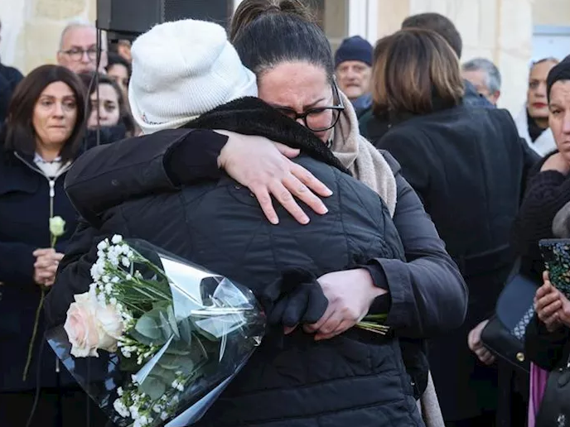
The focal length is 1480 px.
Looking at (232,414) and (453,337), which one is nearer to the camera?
(232,414)

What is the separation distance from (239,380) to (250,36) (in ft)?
2.43

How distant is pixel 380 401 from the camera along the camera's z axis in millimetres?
2820

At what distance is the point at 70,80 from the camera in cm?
605

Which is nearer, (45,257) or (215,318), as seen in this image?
(215,318)

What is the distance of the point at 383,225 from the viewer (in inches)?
115

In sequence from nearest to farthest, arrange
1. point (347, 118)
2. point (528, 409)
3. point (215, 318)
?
point (215, 318)
point (347, 118)
point (528, 409)

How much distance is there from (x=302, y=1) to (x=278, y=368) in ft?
3.86

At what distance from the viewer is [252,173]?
2.75m

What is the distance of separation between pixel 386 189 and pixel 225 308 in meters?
0.76

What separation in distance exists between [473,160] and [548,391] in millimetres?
1306

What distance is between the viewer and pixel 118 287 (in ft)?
8.85

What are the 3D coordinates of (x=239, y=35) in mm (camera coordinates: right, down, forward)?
(-95, -375, 3121)

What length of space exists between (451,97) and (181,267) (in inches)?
117

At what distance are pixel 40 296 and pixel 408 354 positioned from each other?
9.69 feet

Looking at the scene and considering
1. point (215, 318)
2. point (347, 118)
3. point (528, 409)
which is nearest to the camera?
point (215, 318)

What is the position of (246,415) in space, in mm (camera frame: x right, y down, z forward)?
(-72, 377, 2773)

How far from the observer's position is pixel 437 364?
5.51 m

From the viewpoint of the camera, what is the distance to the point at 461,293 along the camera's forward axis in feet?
10.1

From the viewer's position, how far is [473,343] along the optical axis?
5346 mm

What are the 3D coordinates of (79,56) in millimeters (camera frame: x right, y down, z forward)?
(-1150, -881, 8302)

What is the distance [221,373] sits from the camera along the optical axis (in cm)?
270

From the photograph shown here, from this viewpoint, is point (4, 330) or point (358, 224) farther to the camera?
point (4, 330)
